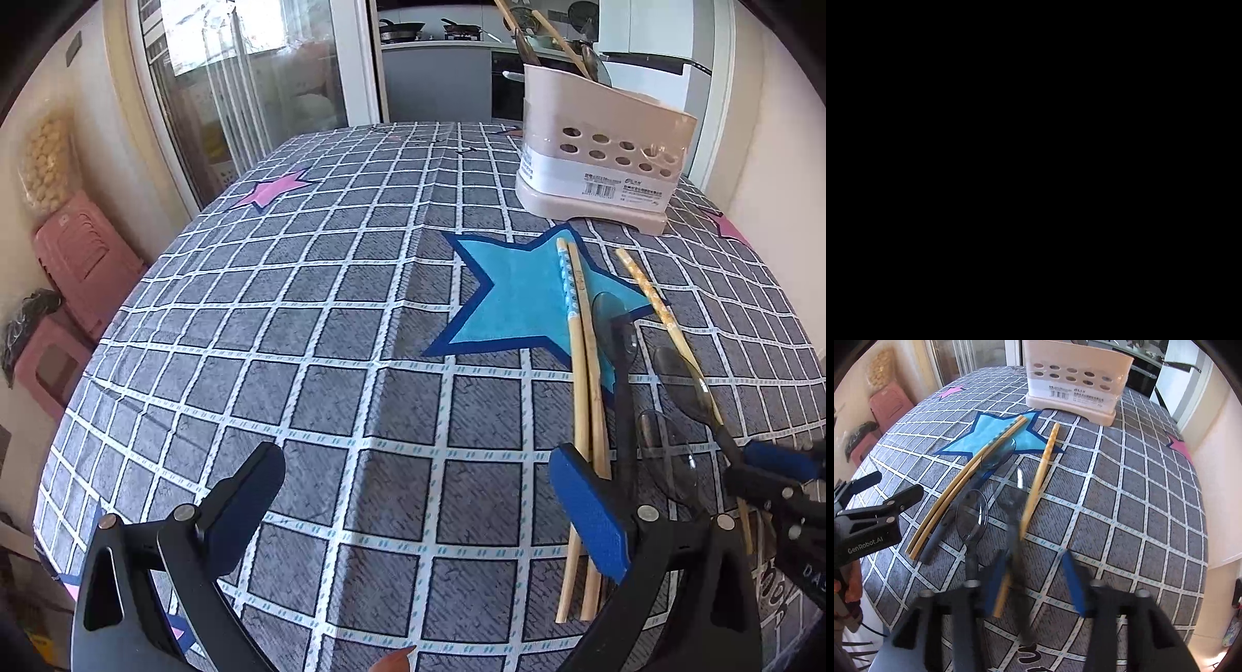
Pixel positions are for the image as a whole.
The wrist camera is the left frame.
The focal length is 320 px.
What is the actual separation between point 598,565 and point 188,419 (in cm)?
20.2

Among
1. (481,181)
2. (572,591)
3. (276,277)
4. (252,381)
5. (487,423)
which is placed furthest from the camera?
(481,181)

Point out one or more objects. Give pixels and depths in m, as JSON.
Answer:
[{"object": "checked tablecloth", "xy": [362, 337], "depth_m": 0.175}, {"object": "beige utensil holder", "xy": [599, 155], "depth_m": 0.185}]

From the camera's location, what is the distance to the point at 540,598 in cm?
9.1

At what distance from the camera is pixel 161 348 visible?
0.606 feet

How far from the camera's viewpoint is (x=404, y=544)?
0.363ft

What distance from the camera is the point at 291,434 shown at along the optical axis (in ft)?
0.469

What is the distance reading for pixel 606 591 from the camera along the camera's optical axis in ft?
0.285

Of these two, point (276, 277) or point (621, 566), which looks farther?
point (276, 277)

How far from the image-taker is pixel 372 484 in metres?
0.126

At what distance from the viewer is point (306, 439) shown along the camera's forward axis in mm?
141

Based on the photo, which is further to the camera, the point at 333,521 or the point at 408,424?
the point at 408,424

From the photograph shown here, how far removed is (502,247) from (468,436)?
14.3 cm

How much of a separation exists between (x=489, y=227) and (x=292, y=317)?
0.159m

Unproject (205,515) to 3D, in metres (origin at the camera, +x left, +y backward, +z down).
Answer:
(0.054, -0.060, 0.041)

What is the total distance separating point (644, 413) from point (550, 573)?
0.094 m

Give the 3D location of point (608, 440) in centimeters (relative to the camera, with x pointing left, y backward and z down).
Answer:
(-9.1, -12.8, 4.1)

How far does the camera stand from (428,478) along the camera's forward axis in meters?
0.128
